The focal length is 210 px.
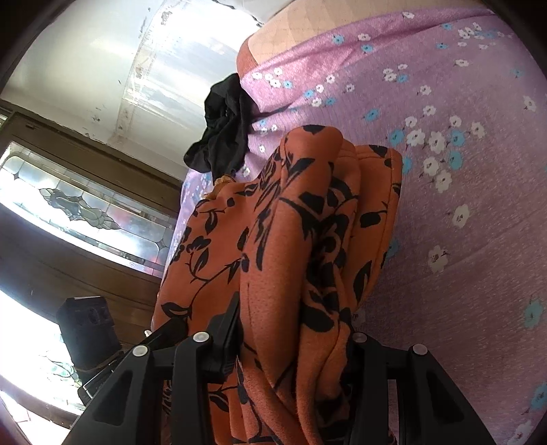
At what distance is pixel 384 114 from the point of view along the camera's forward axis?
0.677 ft

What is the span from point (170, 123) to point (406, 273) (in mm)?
1121

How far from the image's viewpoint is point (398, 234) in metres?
0.16

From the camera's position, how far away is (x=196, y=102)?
72.5 centimetres

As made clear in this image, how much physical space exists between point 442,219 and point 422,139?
0.09 metres

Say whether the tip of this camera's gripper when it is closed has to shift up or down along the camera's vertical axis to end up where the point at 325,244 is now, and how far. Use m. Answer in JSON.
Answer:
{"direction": "up", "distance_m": 0.035}

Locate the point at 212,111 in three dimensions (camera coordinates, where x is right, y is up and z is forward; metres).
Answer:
(-0.213, 0.423, 0.571)

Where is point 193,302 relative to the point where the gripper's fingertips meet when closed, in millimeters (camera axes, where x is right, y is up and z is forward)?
(-72, -15, 34)

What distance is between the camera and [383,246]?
0.10m

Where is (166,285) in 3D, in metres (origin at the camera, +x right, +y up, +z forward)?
(-0.105, -0.042, 0.177)

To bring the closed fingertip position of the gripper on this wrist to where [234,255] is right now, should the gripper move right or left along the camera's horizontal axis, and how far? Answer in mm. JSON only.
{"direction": "left", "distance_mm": 38}

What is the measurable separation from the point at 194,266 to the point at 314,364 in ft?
0.51

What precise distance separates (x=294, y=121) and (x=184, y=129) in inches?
31.44

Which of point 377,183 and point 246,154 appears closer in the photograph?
point 377,183

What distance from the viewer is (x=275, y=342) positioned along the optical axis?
7.1 centimetres

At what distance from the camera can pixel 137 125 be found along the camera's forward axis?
0.81 meters

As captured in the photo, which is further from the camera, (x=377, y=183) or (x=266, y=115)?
(x=266, y=115)

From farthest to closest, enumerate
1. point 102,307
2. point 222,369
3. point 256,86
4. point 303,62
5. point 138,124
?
point 138,124
point 256,86
point 303,62
point 102,307
point 222,369

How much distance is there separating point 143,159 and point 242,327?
4.198 ft

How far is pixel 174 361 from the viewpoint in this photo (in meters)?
0.06

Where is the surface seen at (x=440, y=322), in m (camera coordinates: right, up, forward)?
(0.114, -0.057, 0.105)

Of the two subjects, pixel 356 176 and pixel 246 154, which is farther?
pixel 246 154

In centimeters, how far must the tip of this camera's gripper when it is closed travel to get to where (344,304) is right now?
5.5

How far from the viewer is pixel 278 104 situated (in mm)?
434

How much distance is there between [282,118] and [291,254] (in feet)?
1.30

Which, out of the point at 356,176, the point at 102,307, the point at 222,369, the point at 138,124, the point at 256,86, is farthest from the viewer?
the point at 138,124

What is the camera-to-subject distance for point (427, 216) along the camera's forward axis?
0.459ft
